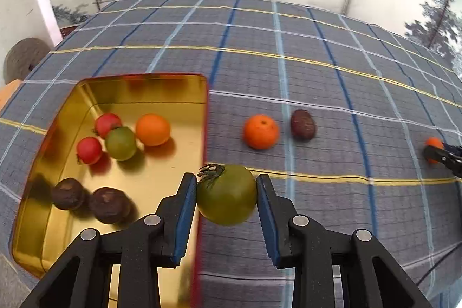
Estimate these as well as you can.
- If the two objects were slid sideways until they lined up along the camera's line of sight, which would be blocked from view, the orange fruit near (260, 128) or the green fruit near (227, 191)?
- the orange fruit
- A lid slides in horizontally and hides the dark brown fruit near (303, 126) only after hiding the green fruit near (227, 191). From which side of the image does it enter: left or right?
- left
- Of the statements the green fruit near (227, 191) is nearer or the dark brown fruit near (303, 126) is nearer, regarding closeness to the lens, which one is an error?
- the dark brown fruit is nearer
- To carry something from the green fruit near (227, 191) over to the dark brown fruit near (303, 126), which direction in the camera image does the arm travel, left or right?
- right
